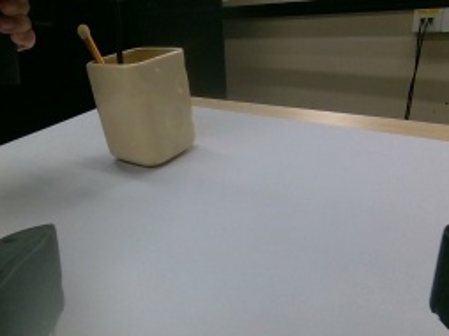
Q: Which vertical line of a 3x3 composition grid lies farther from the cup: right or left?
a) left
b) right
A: b
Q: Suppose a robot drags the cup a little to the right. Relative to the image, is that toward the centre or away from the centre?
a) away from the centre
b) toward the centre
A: b
